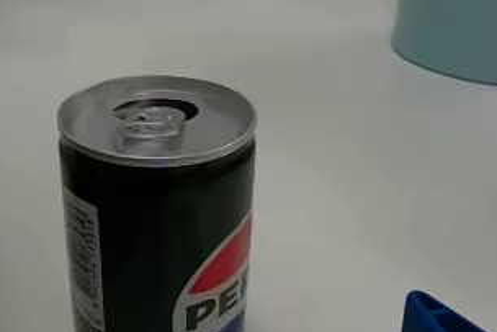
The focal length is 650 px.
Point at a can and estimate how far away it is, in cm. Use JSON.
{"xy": [161, 262], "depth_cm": 15.8}
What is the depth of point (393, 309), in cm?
24.8
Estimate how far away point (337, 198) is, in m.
0.321
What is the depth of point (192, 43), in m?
0.537
